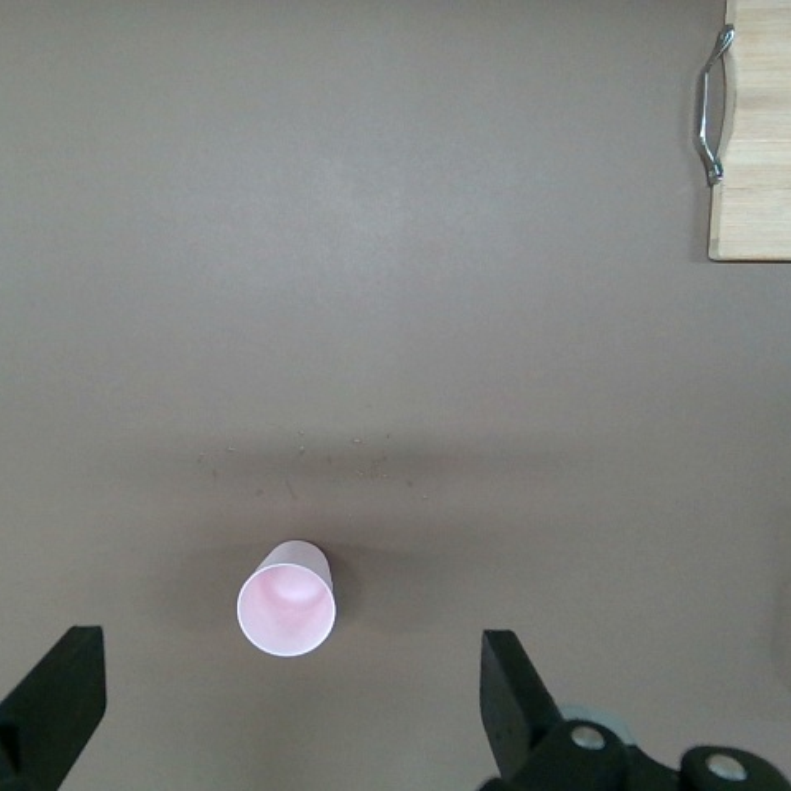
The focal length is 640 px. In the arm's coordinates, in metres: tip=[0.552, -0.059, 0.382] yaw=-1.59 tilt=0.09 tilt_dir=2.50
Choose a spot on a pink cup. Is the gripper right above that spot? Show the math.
Pink cup: pixel (285, 605)
Spot straight below the gripper: (348, 400)
Offset right in the image ≈ -0.055 m
Offset up in the image ≈ -0.171 m
Image right, in the arm's axes = (cos(yaw), sin(yaw)) = (cos(-1.59), sin(-1.59)) = (-0.019, -1.000)
Image up, in the arm's axes = (-sin(yaw), cos(yaw)) = (1.000, -0.019)
Move = offset right · image right + offset up · image up = -0.055 · (-0.019, -1.000) + (-0.171) · (1.000, -0.019) = (-0.170, 0.058) m
New position = tip + move = (0.552, -0.059) + (-0.170, 0.058) = (0.382, -0.001) m
Length of the move = √((-0.170)² + 0.058²) = 0.180 m
Lined up (within 0.02 m)? 0.180 ≥ 0.02, so no
